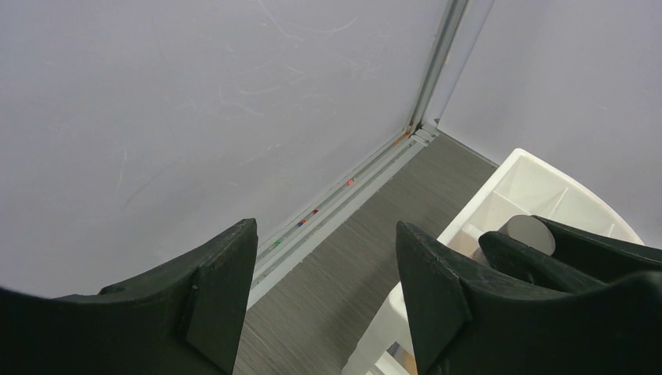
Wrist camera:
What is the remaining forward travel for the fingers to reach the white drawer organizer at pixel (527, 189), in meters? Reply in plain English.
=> In the pointing direction, the distance still to close between the jaws and the white drawer organizer at pixel (527, 189) is 0.145 m.
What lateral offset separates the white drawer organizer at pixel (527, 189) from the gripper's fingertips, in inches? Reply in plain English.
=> The side offset from the fingertips to the white drawer organizer at pixel (527, 189) works out to 8.2 in to the right.
